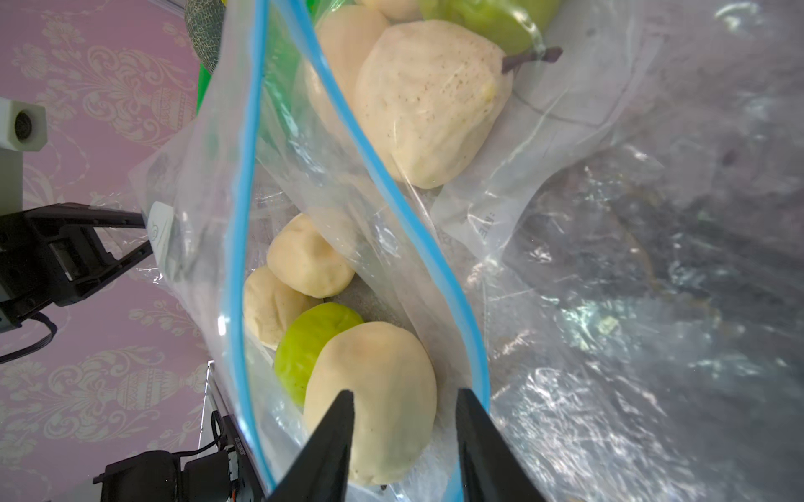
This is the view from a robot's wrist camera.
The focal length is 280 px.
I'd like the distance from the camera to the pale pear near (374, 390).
13.4 cm.
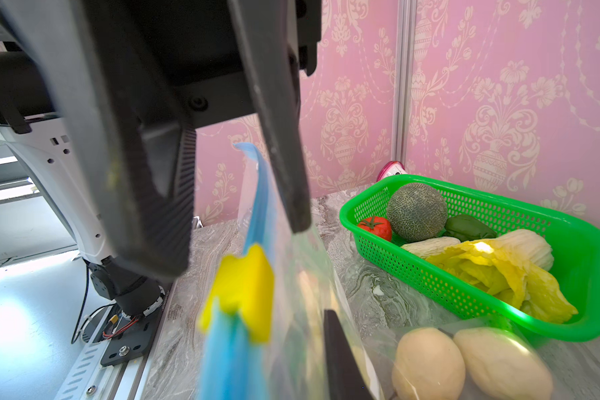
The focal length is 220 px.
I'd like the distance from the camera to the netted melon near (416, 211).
44.2 cm.
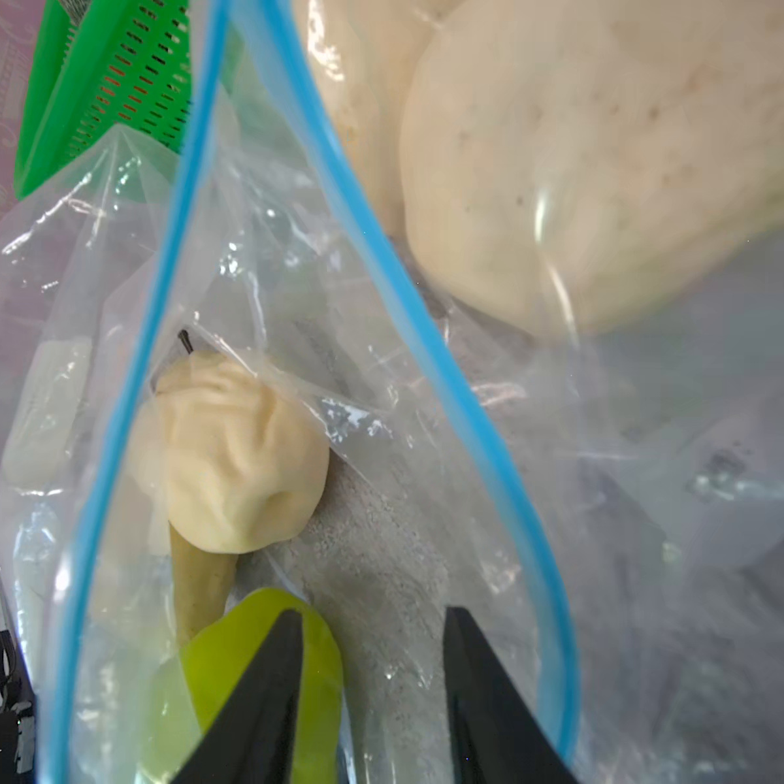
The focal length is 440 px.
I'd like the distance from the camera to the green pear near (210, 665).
13.1 cm.
